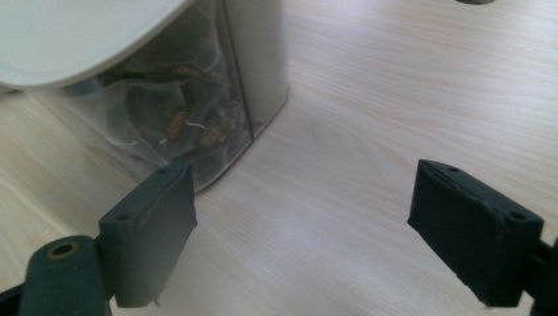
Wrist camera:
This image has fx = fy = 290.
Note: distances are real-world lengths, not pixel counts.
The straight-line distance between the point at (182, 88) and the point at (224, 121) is 4.0 centimetres.
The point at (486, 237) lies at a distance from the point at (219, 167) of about 15.5 centimetres.
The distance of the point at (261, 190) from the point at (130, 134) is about 8.9 centimetres.
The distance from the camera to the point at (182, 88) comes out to 14.1 centimetres.
